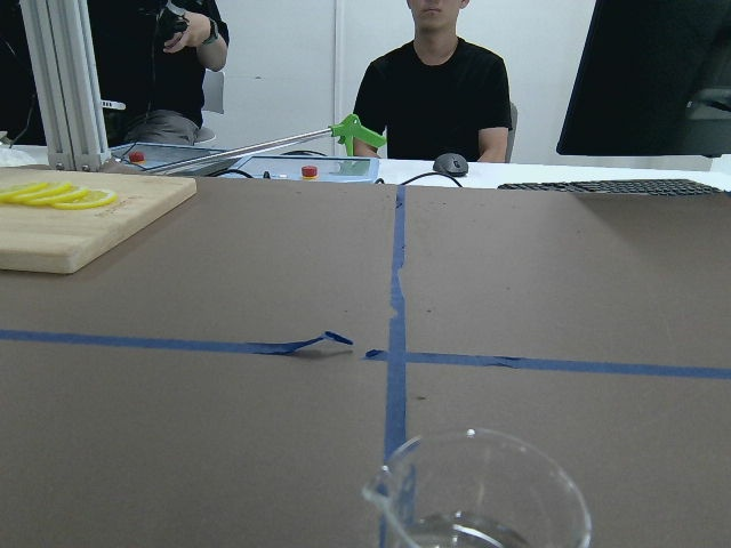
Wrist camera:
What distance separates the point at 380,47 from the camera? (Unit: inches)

93.4 in

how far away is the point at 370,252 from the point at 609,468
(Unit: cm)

26.4 cm

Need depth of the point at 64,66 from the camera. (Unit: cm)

60.0 cm

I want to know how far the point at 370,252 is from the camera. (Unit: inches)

17.6 in

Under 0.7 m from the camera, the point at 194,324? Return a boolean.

True

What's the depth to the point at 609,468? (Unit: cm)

22.3 cm

